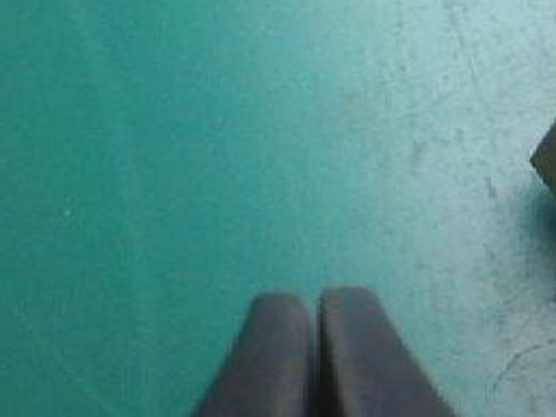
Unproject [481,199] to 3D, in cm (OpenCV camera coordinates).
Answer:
(8.0, -0.4, 42.3)

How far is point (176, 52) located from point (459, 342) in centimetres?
16.9

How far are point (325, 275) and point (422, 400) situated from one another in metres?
0.334

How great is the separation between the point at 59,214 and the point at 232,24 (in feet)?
0.355

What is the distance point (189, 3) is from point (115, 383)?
0.162 m

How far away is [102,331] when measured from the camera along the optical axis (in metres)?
0.436

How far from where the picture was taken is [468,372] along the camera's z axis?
410 mm

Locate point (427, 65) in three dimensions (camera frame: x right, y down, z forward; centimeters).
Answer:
(6.2, -5.9, 43.8)

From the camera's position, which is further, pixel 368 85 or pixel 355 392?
pixel 368 85

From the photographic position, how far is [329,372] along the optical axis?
9.9 centimetres

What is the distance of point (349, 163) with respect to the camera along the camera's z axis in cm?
43.4

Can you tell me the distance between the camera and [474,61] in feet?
1.428

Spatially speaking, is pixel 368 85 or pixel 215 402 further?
pixel 368 85

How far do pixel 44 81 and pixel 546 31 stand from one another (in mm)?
215

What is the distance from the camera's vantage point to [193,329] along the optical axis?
431mm

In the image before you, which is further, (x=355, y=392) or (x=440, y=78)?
(x=440, y=78)

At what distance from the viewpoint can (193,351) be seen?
0.429m

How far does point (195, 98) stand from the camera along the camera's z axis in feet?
1.481

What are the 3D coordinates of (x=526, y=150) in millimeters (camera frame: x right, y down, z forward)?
(99, -23, 424)

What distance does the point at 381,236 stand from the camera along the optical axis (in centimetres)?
42.6

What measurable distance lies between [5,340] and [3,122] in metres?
0.093
